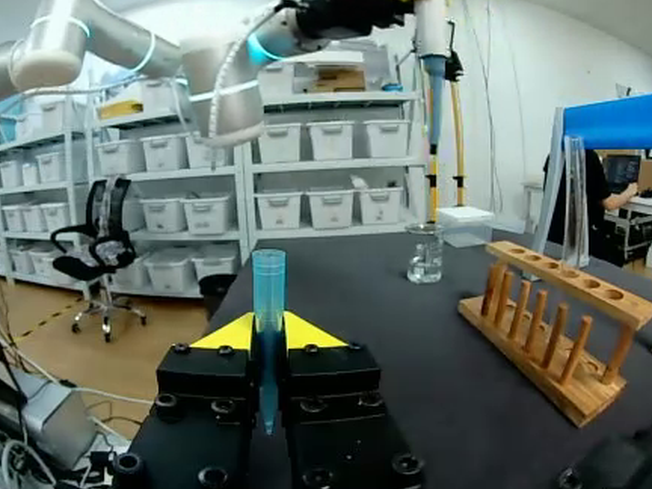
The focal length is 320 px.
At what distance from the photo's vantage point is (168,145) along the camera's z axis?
1799 millimetres

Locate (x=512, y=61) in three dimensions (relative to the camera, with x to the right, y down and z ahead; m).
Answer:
(1.860, -1.592, 2.265)

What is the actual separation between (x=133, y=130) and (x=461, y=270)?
2585 mm

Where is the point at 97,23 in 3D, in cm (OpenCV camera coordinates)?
(-39.5, -38.7, 35.2)

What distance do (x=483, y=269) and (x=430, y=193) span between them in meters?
1.452

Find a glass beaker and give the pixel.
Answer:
(426, 252)

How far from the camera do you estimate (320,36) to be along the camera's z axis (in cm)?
33.4

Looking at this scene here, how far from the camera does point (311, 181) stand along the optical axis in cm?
228.1

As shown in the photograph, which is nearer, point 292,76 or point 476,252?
point 476,252

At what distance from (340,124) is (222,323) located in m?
1.687

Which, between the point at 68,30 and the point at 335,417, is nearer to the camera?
the point at 335,417

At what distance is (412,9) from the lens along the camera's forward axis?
0.255 meters

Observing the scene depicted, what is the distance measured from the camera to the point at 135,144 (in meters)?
1.778

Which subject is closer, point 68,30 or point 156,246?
point 68,30

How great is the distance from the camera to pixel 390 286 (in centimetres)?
48.8

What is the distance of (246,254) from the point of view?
2.002m

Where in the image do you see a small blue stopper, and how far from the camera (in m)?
[267, 292], 0.105 m

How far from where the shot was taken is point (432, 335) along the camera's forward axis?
336mm

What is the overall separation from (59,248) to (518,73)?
4.023m
